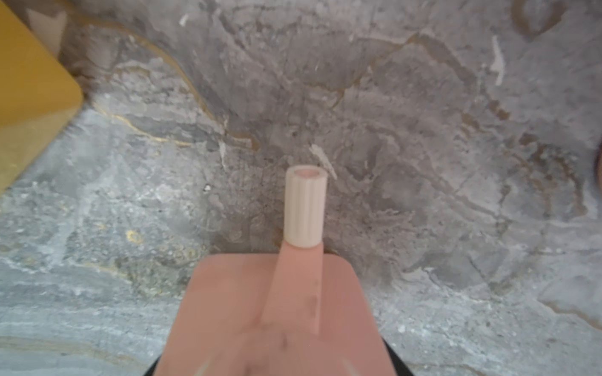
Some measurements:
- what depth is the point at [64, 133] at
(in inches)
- Roughly 3.3 in from the viewpoint.
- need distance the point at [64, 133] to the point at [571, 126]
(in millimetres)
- Best guess: 158 mm.
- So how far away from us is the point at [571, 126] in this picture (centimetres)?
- Roughly 9.7 cm from the viewpoint.
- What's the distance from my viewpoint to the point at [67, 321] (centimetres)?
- Around 10.9 cm.
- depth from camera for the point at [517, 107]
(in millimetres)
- The camera is 93 mm from the point at [517, 107].
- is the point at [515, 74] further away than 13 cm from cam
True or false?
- false
